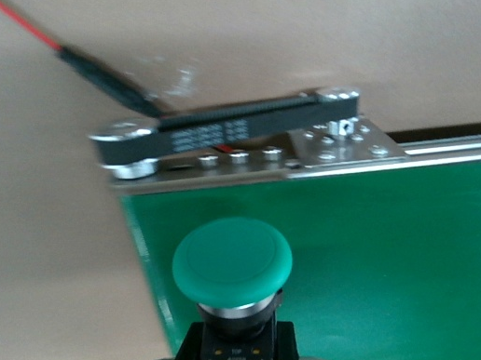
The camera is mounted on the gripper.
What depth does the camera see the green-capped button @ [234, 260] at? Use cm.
About 12.1 cm.

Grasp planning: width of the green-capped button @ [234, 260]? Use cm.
About 4.0 cm.

